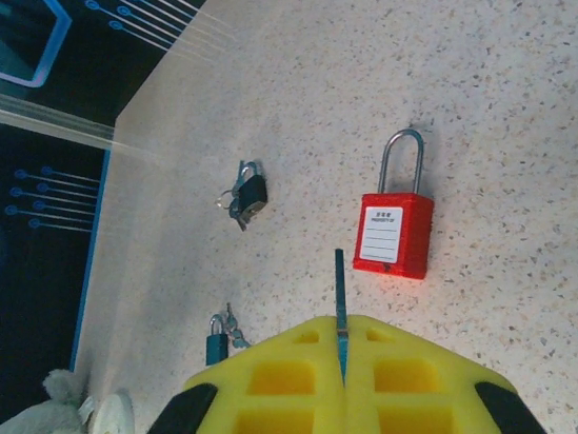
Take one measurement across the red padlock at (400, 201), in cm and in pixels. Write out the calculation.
Actual size ≈ 4.1 cm
Edges: (363, 196), (433, 206)
Size in pixels = √((433 − 363)² + (206 − 196)²) = 71 px
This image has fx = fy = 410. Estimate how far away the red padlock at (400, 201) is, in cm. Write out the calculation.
Distance from the camera = focal length × actual size ÷ size in pixels = 410 × 4.1 ÷ 71 = 23.7 cm
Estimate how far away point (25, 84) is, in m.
0.759
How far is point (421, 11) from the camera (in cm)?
27.6
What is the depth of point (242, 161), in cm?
40.8
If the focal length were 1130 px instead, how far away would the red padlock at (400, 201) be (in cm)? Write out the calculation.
Distance from the camera = focal length × actual size ÷ size in pixels = 1130 × 4.1 ÷ 71 = 65.3 cm
